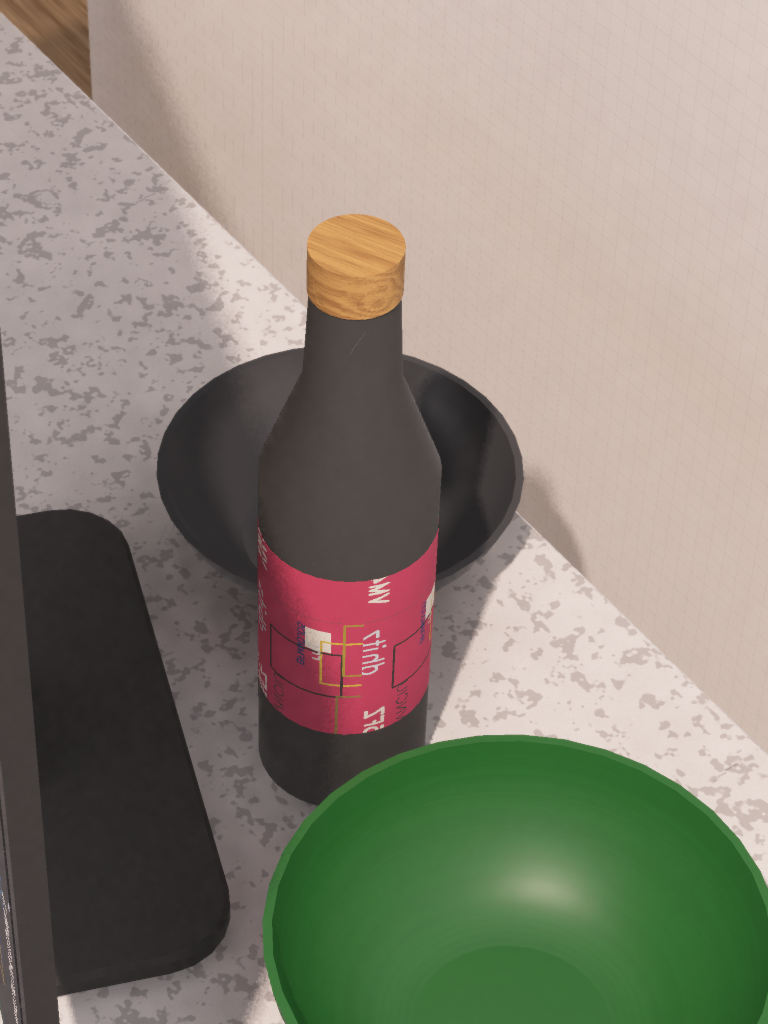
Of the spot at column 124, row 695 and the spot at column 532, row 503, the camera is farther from the spot at column 532, row 503.
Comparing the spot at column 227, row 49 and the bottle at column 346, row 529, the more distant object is the spot at column 227, row 49.
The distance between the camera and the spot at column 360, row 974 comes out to 93.9 cm.
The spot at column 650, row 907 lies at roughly 95.3 cm from the camera.
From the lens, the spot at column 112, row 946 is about 94.6 cm away.
